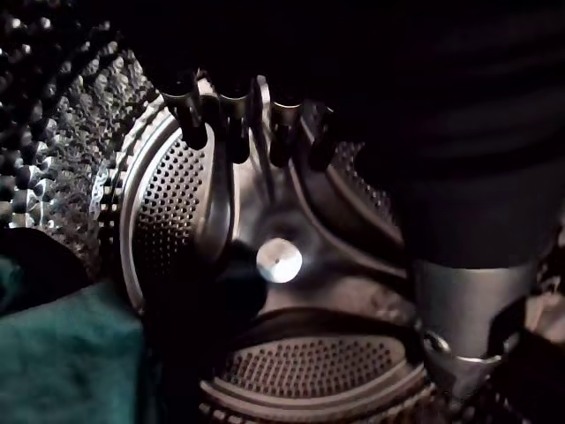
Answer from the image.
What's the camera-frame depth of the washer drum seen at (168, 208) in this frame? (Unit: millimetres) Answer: 412 mm
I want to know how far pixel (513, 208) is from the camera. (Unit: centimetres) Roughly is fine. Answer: 9 cm
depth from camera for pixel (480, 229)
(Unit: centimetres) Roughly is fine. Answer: 9 cm
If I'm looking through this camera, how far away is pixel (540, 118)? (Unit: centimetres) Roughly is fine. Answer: 7 cm
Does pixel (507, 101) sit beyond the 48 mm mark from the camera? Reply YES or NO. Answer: YES
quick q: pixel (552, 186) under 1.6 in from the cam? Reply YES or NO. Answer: NO
